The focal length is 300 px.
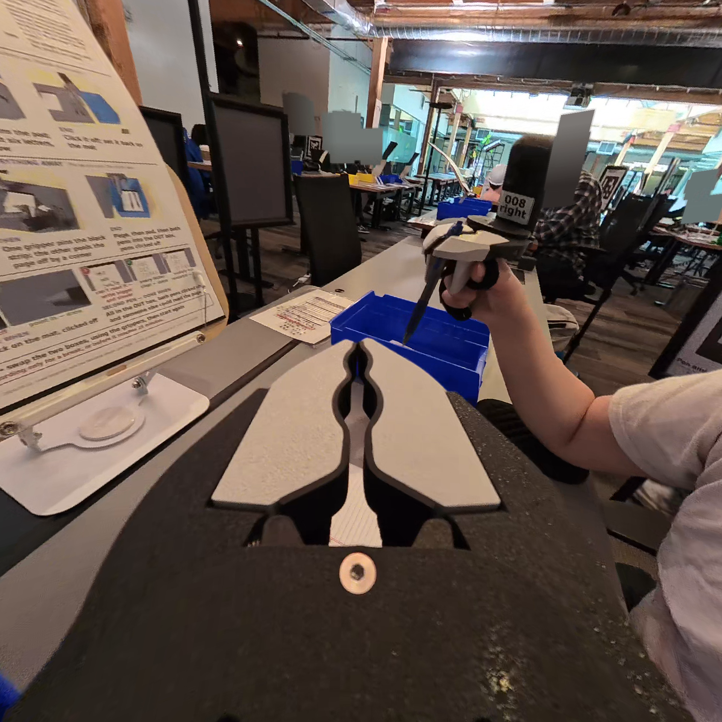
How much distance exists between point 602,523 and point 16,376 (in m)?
0.669

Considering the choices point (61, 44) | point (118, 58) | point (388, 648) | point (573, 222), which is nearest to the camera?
point (388, 648)

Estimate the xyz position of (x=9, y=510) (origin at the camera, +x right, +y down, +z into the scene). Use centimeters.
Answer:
(-38.0, 16.1, 32.7)

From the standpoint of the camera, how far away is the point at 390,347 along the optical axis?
0.534m

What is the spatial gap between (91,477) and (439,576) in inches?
18.56

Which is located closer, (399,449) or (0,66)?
(399,449)

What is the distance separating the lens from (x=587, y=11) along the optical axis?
3.909m

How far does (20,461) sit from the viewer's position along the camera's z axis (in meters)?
0.368

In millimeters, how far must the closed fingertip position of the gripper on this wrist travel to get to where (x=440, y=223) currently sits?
238

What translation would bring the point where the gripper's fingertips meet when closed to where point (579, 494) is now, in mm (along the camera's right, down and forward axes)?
(317, 201, 293)

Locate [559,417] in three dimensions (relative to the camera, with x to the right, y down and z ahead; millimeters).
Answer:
(284, 81, 434)

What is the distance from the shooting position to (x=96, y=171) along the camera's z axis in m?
0.313

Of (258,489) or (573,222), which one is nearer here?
(258,489)

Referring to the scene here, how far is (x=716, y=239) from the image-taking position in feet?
10.701

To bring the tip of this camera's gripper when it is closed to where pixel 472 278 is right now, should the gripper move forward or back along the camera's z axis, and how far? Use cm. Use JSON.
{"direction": "forward", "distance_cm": 16.9}

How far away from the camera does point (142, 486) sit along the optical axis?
0.367m

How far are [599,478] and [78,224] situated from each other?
6.133 feet

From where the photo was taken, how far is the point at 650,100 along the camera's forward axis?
4.817 meters

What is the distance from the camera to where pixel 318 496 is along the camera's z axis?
0.224ft

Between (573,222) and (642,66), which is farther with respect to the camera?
(642,66)

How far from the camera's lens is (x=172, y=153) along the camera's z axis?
35.14 inches

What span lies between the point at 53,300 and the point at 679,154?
26.191ft

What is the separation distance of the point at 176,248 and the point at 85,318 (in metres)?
0.134

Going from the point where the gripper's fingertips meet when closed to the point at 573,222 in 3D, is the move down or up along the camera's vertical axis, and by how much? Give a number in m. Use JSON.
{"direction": "up", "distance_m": 0.833}

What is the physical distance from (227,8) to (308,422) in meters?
7.874

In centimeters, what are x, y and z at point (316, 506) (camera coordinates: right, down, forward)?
(-1.0, 3.4, 7.0)

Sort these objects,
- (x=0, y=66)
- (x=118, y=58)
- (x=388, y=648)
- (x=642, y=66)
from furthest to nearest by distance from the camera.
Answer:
(x=642, y=66) > (x=118, y=58) > (x=0, y=66) > (x=388, y=648)
